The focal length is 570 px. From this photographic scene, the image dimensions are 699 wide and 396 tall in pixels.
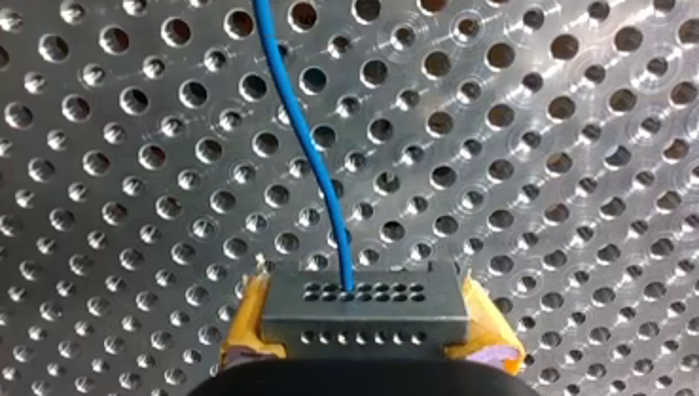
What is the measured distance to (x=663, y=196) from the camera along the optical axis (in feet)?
0.691

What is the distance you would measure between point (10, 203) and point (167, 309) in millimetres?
69

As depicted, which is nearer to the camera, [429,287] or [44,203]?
[429,287]

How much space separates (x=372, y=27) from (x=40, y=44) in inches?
4.14

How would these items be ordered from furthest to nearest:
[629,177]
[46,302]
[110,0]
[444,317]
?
[46,302], [629,177], [110,0], [444,317]

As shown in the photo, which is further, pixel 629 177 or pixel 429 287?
pixel 629 177

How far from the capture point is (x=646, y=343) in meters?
0.237

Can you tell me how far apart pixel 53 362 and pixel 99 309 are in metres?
0.037

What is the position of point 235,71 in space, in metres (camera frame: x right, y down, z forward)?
(-0.037, -0.041, 0.187)

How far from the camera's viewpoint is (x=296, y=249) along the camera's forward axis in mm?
218

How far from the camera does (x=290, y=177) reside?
20.4 cm

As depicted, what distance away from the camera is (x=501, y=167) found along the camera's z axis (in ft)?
0.677

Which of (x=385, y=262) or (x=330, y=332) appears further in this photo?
(x=385, y=262)

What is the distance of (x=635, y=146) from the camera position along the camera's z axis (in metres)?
0.198

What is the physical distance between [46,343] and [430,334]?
194 mm

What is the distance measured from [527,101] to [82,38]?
0.475ft

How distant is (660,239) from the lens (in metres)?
0.216

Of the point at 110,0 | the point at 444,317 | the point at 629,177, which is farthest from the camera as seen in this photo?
the point at 629,177

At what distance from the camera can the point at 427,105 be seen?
0.192 metres

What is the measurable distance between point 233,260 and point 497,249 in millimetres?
101

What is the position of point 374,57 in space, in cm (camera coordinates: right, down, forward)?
(0.8, -4.5, 18.5)

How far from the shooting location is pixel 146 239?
216 mm

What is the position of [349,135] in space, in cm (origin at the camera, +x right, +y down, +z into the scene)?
(0.0, -2.2, 19.7)
